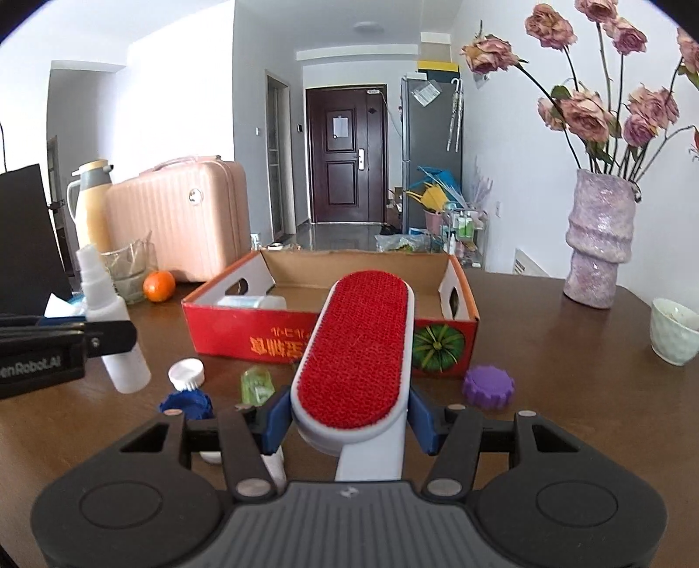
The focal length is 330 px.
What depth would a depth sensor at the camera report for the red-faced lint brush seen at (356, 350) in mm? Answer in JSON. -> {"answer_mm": 147}
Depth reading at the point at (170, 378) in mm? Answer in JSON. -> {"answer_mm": 313}
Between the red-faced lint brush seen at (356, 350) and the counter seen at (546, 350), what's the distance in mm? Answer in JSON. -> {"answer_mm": 337}
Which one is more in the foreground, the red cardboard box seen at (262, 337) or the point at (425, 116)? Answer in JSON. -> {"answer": "red cardboard box seen at (262, 337)"}
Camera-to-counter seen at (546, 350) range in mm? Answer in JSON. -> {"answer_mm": 368}
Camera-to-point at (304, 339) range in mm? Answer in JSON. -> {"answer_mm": 335}
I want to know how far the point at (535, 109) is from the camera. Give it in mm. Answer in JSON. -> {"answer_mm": 1011}
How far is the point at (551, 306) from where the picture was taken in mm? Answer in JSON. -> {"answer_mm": 480}
